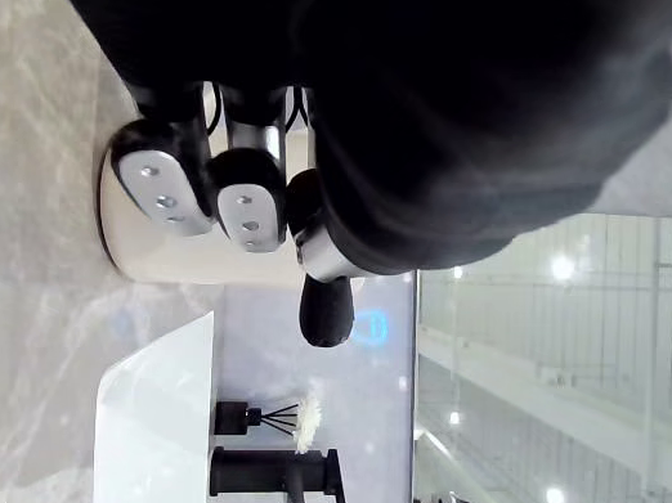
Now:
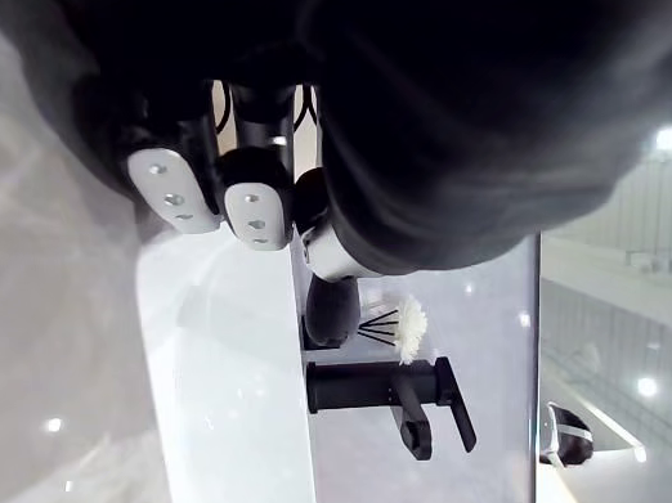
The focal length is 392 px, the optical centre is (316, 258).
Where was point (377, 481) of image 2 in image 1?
out of view
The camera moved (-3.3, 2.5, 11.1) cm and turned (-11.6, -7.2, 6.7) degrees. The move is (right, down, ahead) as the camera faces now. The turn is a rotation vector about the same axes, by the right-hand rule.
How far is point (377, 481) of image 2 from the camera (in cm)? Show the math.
Same point in image 1: out of view, so can't triangulate
Depth by eye ≈ 55.7 cm
